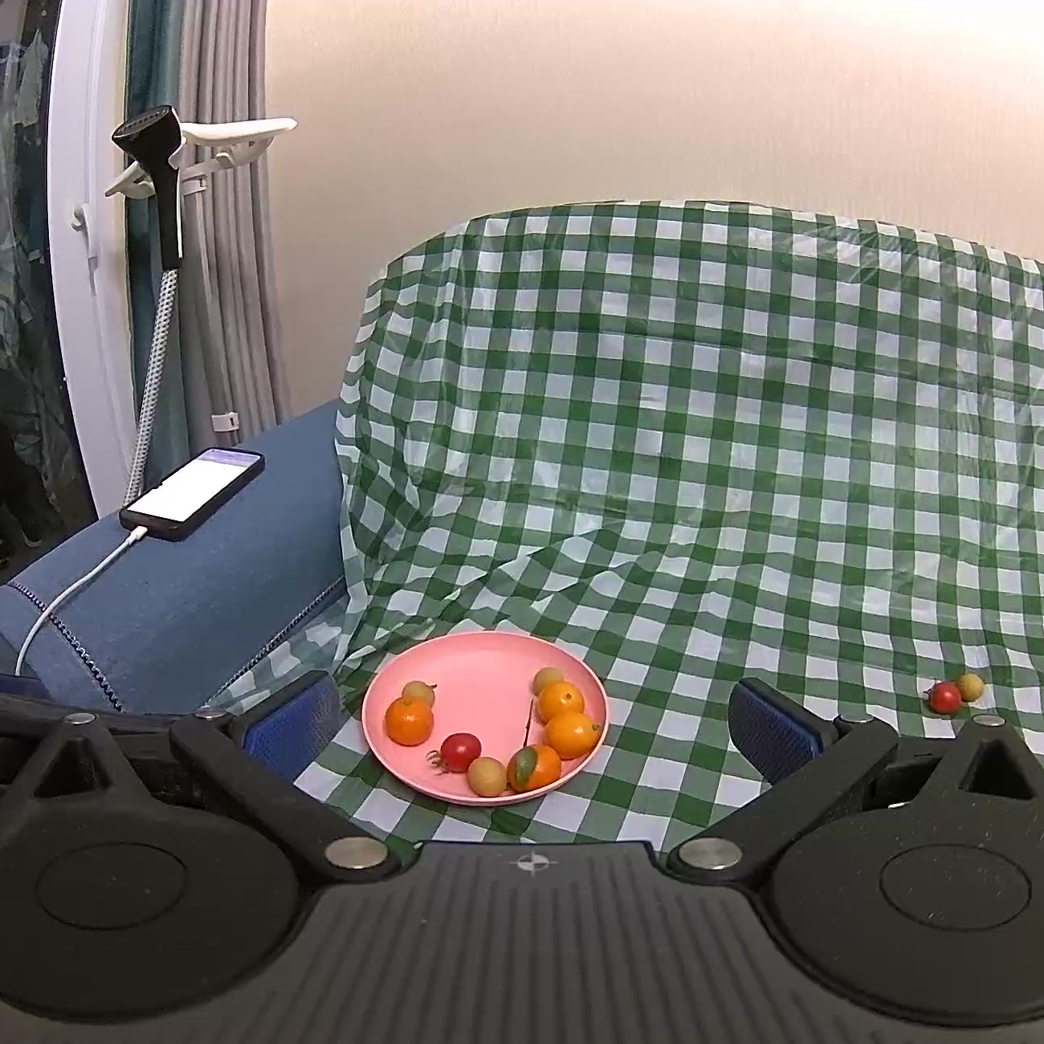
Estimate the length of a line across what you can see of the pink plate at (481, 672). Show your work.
True size ≈ 19.8 cm
Edges: (361, 718), (606, 718)
Size in pixels = 606 - 361 = 245 px
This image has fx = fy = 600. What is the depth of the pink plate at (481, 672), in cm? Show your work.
Distance from the camera = focal length * true size / size in pixels = 600 * 19.8 / 245 = 48.5 cm
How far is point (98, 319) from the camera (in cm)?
90.9
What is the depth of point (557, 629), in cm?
60.5
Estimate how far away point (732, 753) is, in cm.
45.2
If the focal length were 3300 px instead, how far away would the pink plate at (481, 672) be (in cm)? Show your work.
Distance from the camera = focal length * true size / size in pixels = 3300 * 19.8 / 245 = 266.7 cm
